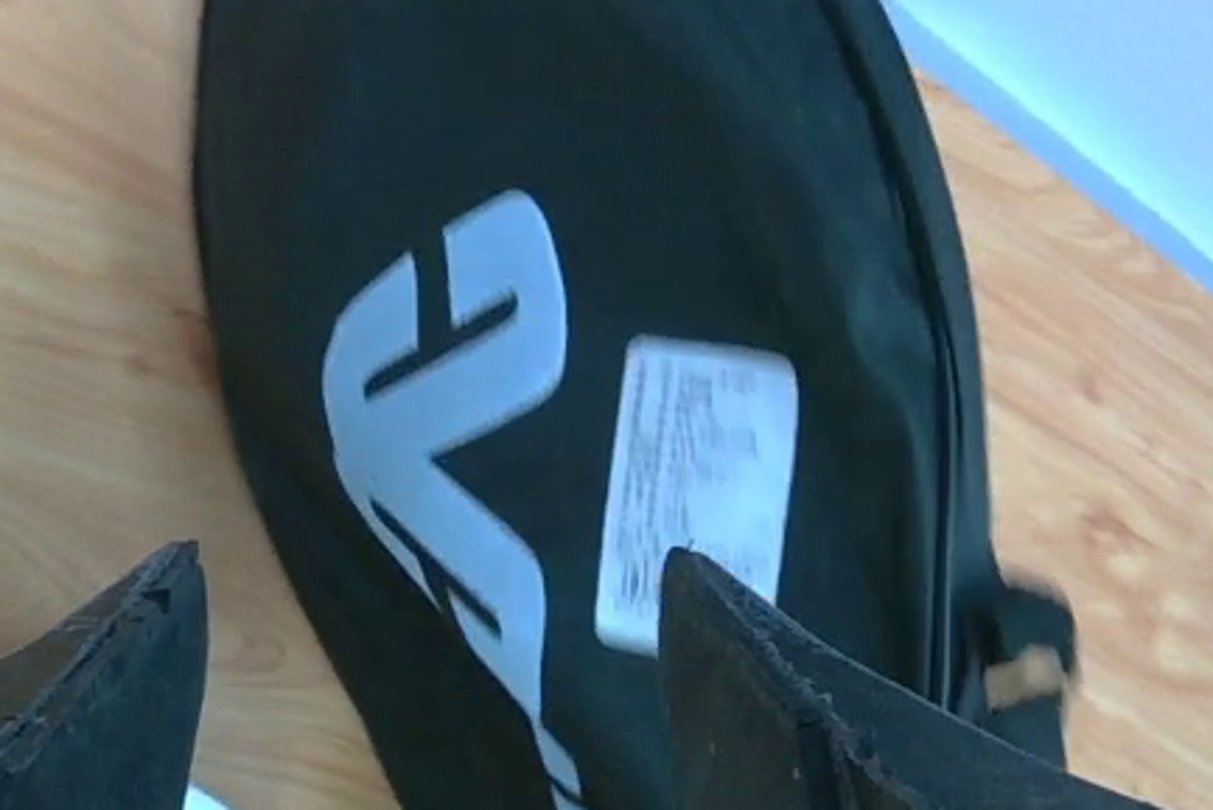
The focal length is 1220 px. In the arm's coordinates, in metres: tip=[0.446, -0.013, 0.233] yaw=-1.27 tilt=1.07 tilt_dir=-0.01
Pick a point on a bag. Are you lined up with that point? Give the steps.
Bag: at (589, 295)
Going straight down, the gripper lands at: (49, 554)
Gap right in the image ~ 0.059 m
Gap up in the image ~ 0.050 m
Image right, in the arm's axes = (cos(yaw), sin(yaw)) = (cos(-1.27), sin(-1.27)) = (0.296, -0.955)
Image up, in the arm's axes = (-sin(yaw), cos(yaw)) = (0.955, 0.296)
Move = gap right * image right + gap up * image up = 0.059 * (0.296, -0.955) + 0.050 * (0.955, 0.296) = (0.065, -0.042) m
Target = tip + move = (0.446, -0.013) + (0.065, -0.042) = (0.511, -0.055) m
Length of the move = sqrt(0.065**2 + (-0.042)**2) = 0.077 m
Lined up (within 0.02 m)? 0.077 >= 0.02, so no
